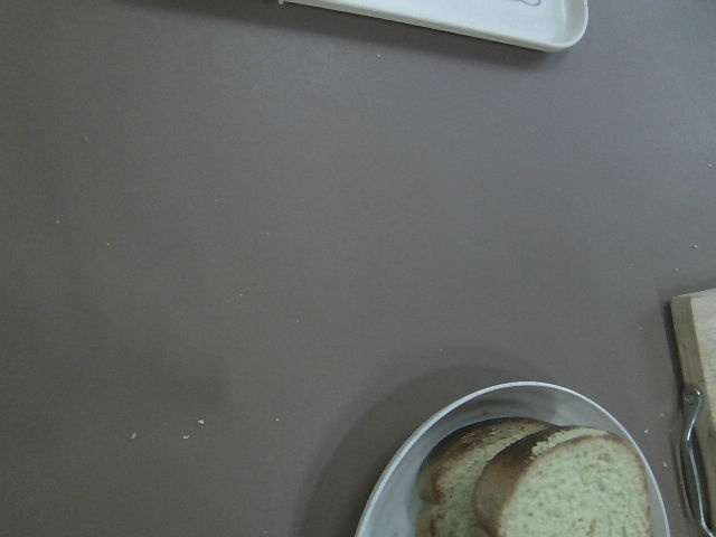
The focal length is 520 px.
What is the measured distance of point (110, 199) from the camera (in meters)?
0.24

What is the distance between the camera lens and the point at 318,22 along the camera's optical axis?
28.9cm

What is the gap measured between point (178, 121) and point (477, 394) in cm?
20.3

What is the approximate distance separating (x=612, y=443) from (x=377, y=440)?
0.12m

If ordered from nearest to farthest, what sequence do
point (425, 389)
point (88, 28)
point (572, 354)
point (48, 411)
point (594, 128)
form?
point (48, 411)
point (88, 28)
point (425, 389)
point (572, 354)
point (594, 128)

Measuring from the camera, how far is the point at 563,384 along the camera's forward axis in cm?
32.5

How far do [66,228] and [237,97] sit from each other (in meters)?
0.10

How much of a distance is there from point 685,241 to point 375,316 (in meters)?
0.26

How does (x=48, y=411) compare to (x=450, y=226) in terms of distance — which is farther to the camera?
(x=450, y=226)

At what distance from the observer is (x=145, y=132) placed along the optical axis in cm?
24.7

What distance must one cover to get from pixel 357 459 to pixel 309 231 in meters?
0.12

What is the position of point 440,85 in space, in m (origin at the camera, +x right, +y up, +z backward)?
(0.050, 0.113, -0.316)

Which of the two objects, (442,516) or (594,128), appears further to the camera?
(594,128)

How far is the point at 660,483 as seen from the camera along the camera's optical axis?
34.6 cm

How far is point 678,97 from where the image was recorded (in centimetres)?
40.4

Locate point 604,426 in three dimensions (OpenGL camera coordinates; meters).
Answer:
(0.144, -0.091, -0.304)

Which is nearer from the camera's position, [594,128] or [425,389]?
[425,389]

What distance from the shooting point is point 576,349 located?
0.33 m

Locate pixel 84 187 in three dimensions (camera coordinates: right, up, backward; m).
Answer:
(-0.123, 0.038, -0.234)

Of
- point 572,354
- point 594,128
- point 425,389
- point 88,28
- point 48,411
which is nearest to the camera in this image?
point 48,411

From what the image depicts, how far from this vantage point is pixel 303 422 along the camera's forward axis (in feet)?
0.85

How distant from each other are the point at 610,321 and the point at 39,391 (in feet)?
1.08

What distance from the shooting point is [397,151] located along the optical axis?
29.9 centimetres
